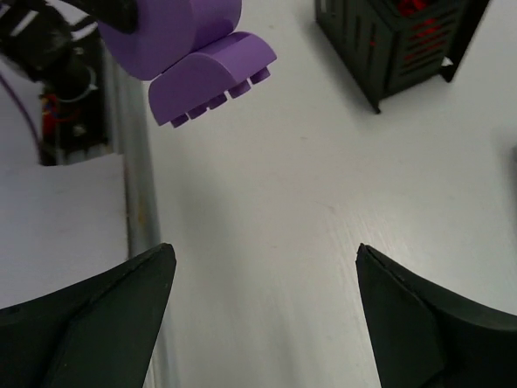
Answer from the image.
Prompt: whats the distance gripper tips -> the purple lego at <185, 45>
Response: Around 3.6 inches.

